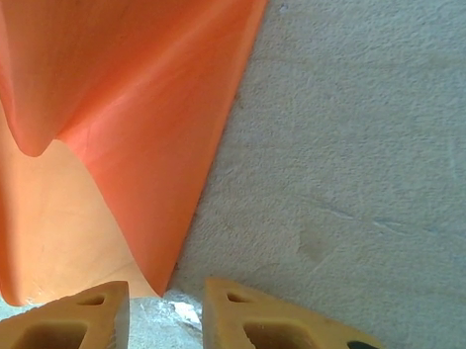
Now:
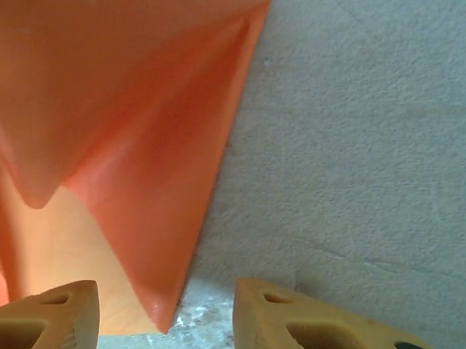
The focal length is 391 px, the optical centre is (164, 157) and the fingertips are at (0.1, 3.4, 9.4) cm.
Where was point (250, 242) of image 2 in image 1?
[254, 201]
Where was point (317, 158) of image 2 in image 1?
[330, 111]
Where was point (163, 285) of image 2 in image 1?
[160, 248]
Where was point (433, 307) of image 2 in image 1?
[443, 270]
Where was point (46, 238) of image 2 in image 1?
[39, 197]
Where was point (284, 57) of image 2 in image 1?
[301, 4]
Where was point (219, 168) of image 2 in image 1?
[225, 122]
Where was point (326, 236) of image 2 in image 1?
[334, 195]
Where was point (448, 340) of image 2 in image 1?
[456, 304]
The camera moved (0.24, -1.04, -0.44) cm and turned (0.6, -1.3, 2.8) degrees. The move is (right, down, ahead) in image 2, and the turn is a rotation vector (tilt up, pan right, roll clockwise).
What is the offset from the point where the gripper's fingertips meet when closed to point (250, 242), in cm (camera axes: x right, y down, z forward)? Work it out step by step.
Match in image 1: (254, 201)
Lens distortion: small
Without the rotation = (254, 201) rotated by (-0.6, 1.3, -2.8) degrees = (266, 201)
Disparity in y = 201 - 242 = -41 px
Pixels from centre = 201 - 157 = 44 px
Depth = (focal length × move down - pixels from centre × move ahead) / disparity = (391 × (-1.04) - 44 × (-0.44)) / (-41) = (-406.64 - (-19.36)) / (-41) = -387.28 / (-41) = 9.4 cm
Right of the camera = (x - centre x) × depth / focal length = (250 - 164) × 9.4 / 391 = 2.1 cm
Down from the camera = (y - centre y) × depth / focal length = (242 - 157) × 9.4 / 391 = 2.0 cm
Offset = (right, down, depth) - fingertips = (2.1, 2.0, 9.4) - (0.1, 3.4, 9.4) = (2.0, -1.4, 0.0) cm
Would the fingertips close on that exact spot? maybe
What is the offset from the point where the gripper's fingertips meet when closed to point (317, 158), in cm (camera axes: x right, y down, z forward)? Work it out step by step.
Match in image 1: (330, 111)
Lens distortion: small
Without the rotation = (330, 111) rotated by (-0.6, 1.3, -2.8) degrees = (338, 106)
Disparity in y = 106 - 158 = -52 px
Pixels from centre = 106 - 157 = -51 px
Depth = (focal length × move down - pixels from centre × move ahead) / disparity = (391 × (-1.04) - (-51) × (-0.44)) / (-52) = (-406.64 - 22.44) / (-52) = -429.08 / (-52) = 8.3 cm
Right of the camera = (x - centre x) × depth / focal length = (317 - 164) × 8.3 / 391 = 3.2 cm
Down from the camera = (y - centre y) × depth / focal length = (158 - 157) × 8.3 / 391 = 0.0 cm
Offset = (right, down, depth) - fingertips = (3.2, 0.0, 8.3) - (0.1, 3.4, 9.4) = (3.1, -3.4, -1.1) cm
Would the fingertips close on that exact spot? no
